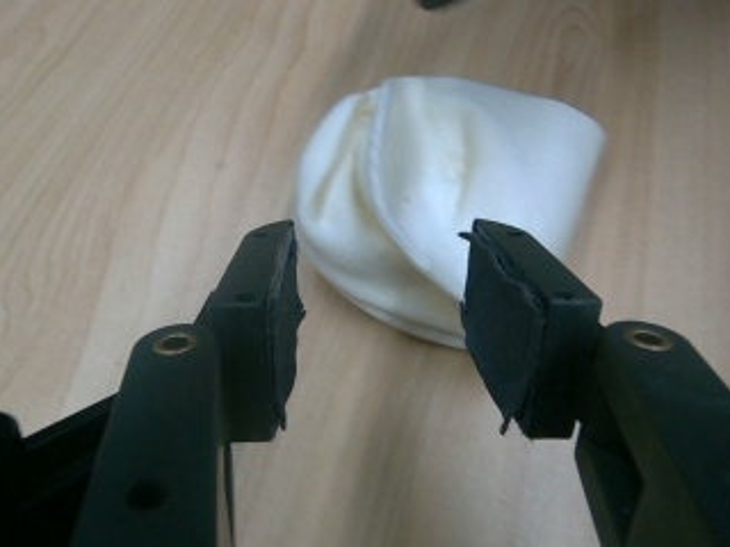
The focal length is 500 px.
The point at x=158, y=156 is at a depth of 0.19 m.
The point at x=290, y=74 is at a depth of 0.21 m.
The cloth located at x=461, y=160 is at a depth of 0.14 m.
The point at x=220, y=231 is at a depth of 0.17 m.
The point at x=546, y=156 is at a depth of 0.15 m.
